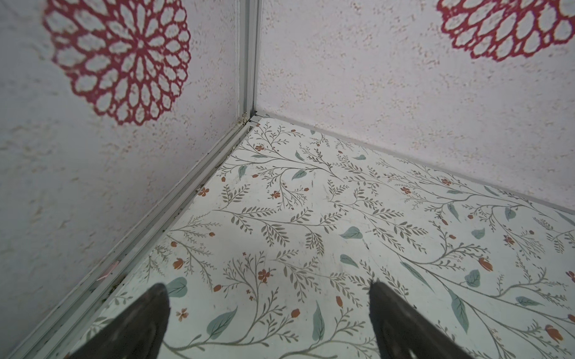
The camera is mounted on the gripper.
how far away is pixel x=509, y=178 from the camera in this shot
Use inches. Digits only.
17.4
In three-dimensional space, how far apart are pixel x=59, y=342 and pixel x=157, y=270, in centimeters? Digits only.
9.0
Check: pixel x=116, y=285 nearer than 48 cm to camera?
yes
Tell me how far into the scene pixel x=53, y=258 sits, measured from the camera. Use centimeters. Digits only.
20.7
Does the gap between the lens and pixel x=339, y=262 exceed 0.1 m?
yes
